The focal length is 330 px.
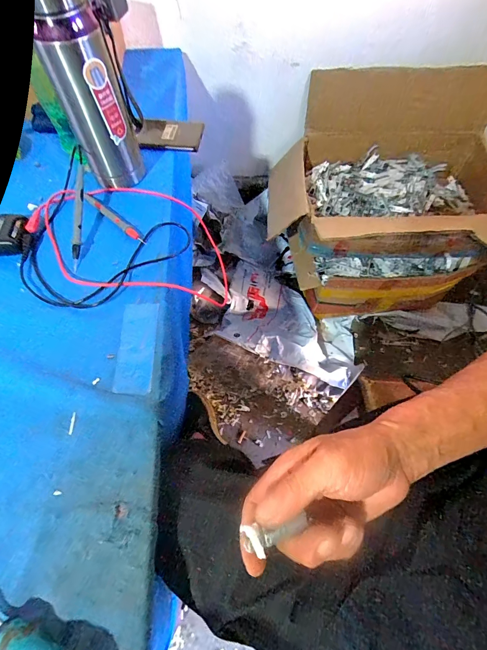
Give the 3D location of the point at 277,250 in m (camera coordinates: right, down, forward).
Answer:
(0.113, -0.245, 1.090)

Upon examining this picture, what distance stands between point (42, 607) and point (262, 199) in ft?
3.35

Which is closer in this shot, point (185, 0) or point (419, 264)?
point (185, 0)

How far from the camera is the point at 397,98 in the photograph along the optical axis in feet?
2.75

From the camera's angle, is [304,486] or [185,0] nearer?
[304,486]

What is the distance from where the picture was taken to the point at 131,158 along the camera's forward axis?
505 mm

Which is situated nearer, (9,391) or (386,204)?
(9,391)

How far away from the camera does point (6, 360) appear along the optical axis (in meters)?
0.38

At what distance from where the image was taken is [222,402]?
3.265 feet

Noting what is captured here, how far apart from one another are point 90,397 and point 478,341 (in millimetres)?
1109

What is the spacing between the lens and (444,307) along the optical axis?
1052mm

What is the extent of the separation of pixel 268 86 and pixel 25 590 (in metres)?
1.07

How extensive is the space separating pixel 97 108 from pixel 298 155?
1.809 feet

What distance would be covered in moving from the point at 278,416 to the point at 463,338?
2.062 ft

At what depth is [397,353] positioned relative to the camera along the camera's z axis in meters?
1.05

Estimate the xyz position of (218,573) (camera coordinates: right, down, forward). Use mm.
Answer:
(-24, 241, 320)

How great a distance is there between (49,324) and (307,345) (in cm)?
68.8

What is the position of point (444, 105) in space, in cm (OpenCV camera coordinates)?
(50.8, -55.5, 83.4)

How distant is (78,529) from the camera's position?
301mm

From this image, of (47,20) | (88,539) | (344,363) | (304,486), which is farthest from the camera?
(344,363)

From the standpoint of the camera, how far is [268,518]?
23.1 cm

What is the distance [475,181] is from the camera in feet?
3.27

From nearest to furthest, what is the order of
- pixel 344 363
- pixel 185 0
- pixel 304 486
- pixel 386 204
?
pixel 304 486 < pixel 185 0 < pixel 386 204 < pixel 344 363
